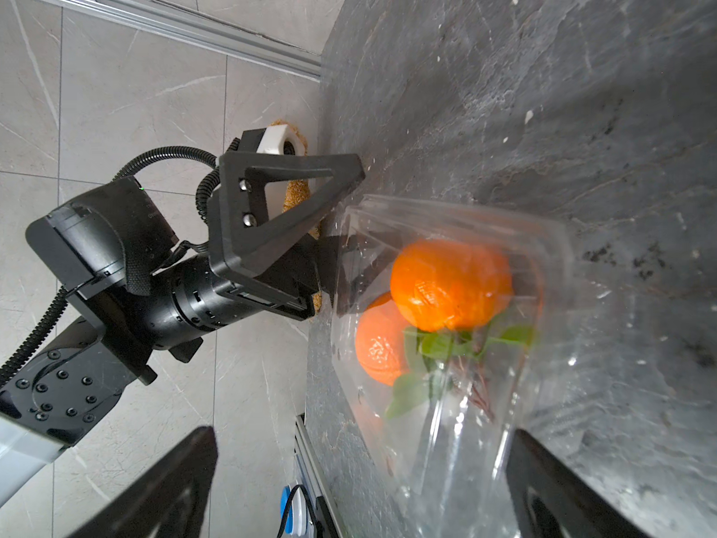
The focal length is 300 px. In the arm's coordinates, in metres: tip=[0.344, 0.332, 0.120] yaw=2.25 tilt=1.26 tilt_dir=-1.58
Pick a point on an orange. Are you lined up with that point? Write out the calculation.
Orange: pixel (452, 290)
Going straight down, the gripper lands at: (581, 411)
Error right in the picture ≈ -0.025 m
Error up in the picture ≈ 0.050 m
Picture right, in the arm's axes = (cos(yaw), sin(yaw)) = (cos(2.25), sin(2.25)) = (-0.628, 0.778)
Picture up, in the arm's axes = (-sin(yaw), cos(yaw)) = (-0.778, -0.628)
Move = error right × picture right + error up × picture up = -0.025 × (-0.628, 0.778) + 0.050 × (-0.778, -0.628) = (-0.023, -0.051) m
Target = tip + move = (0.344, 0.332) + (-0.023, -0.051) = (0.321, 0.281) m
Distance to move = √((-0.023)² + (-0.051)²) = 0.056 m
Lined up (within 0.02 m)? 0.056 ≥ 0.02, so no
